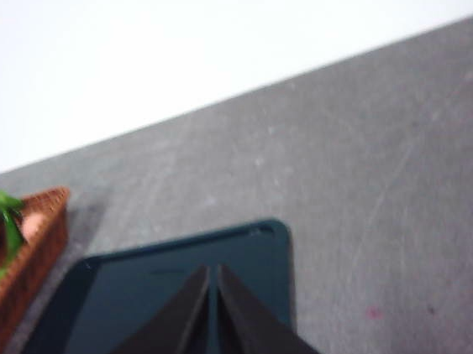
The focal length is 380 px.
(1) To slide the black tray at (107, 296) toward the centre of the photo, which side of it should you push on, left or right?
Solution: left
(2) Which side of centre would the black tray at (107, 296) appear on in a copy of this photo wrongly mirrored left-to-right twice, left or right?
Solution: left
